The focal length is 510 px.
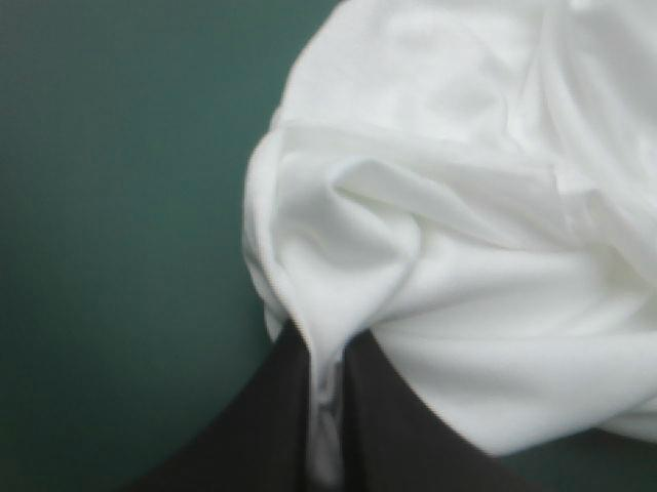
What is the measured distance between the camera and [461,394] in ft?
0.423

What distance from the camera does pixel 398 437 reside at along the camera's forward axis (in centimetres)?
7.1

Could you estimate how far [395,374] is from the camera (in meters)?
0.090

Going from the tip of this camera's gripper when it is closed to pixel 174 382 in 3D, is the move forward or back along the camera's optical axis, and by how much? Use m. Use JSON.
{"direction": "forward", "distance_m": 0.054}

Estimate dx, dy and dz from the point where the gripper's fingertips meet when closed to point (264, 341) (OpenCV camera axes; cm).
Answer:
(-2.3, 1.2, 6.2)

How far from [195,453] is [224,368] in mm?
114

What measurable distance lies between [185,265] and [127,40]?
10.9 cm

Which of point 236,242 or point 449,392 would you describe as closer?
point 449,392

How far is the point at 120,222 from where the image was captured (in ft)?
0.634

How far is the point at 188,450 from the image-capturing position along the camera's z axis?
6.8cm

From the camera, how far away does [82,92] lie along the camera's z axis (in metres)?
0.213

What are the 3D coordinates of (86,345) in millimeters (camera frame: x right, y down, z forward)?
(-81, 43, 176)

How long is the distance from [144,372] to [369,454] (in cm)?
12.9

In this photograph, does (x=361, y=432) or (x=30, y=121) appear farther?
(x=30, y=121)

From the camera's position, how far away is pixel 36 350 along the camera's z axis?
0.571 feet

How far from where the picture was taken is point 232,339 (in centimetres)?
18.1

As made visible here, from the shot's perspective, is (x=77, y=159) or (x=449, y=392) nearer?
(x=449, y=392)

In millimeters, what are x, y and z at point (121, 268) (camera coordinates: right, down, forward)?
(-74, 17, 187)

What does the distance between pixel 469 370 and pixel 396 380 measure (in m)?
0.047

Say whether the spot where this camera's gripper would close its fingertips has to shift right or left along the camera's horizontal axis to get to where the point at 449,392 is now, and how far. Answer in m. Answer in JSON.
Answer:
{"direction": "right", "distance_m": 0.030}

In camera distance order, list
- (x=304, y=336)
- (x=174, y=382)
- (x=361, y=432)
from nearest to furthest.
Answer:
1. (x=361, y=432)
2. (x=304, y=336)
3. (x=174, y=382)

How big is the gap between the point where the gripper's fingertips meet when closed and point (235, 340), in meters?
0.070

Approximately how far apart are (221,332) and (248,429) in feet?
0.368

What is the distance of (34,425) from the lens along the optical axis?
6.51 inches

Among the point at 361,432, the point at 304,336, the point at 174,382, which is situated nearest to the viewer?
the point at 361,432

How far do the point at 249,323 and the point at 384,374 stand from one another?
102 mm

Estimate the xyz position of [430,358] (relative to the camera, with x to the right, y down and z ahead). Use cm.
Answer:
(2.7, 3.4, 12.7)
